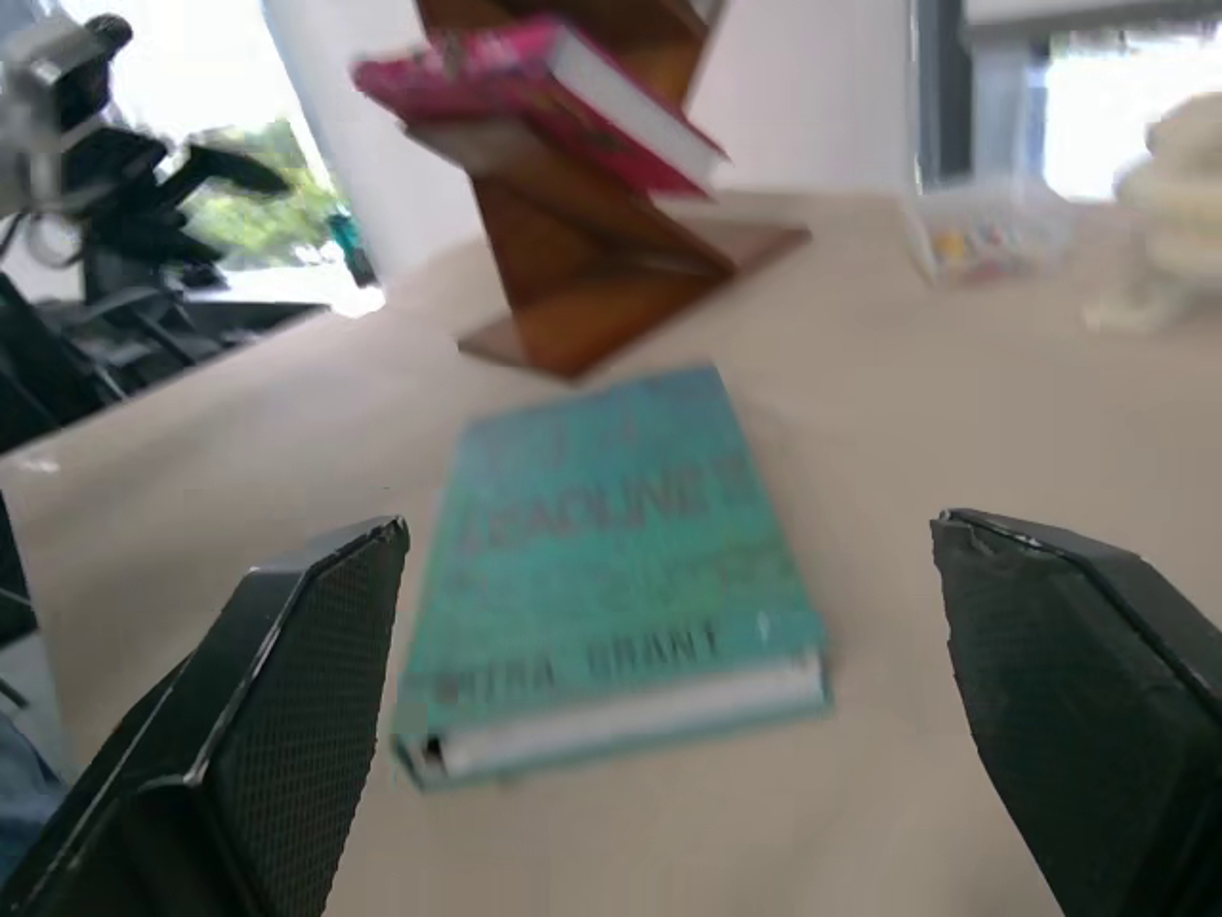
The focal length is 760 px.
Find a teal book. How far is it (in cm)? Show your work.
Location: (611, 554)
Edges: (421, 607), (784, 533)
Size in pixels = sqrt((784 - 421)^2 + (607 - 533)^2) = 370 px
True size: about 15.6 cm
Distance from the camera = focal length * true size / size in pixels = 760 * 15.6 / 370 = 32.0 cm
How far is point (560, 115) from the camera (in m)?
0.44
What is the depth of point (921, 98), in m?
0.84
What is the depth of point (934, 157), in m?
0.85
